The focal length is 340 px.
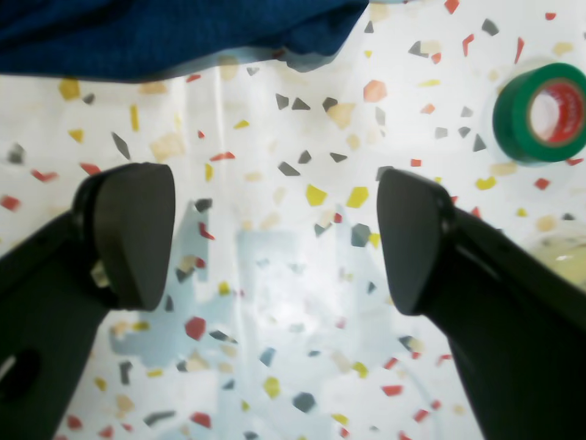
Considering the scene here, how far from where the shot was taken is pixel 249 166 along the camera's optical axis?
7.29 inches

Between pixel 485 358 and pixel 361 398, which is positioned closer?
pixel 485 358

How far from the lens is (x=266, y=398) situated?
206mm

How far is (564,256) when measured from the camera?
0.205 m

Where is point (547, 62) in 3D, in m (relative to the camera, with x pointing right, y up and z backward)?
(0.149, 0.093, -0.204)

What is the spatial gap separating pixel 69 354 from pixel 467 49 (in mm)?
231

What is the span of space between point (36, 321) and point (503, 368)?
0.282ft

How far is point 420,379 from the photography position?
0.726 ft

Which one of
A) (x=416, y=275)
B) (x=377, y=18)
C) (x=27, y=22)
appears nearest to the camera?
(x=416, y=275)

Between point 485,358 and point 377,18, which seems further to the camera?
point 377,18

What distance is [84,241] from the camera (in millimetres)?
67

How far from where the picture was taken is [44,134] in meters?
0.166

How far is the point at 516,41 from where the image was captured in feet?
0.654

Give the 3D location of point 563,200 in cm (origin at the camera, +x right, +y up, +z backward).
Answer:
(16.9, 1.2, -21.9)

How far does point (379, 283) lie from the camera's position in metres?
0.208

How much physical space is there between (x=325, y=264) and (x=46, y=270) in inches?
6.12

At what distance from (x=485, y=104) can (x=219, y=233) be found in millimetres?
172

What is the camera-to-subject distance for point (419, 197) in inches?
3.18

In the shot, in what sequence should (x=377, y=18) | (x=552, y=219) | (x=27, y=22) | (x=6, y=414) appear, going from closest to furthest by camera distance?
1. (x=6, y=414)
2. (x=27, y=22)
3. (x=377, y=18)
4. (x=552, y=219)

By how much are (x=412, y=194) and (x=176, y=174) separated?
13.5 centimetres

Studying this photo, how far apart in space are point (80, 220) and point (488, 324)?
0.272 feet

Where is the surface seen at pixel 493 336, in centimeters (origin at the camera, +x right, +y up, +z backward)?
(3.7, -2.2, -6.5)
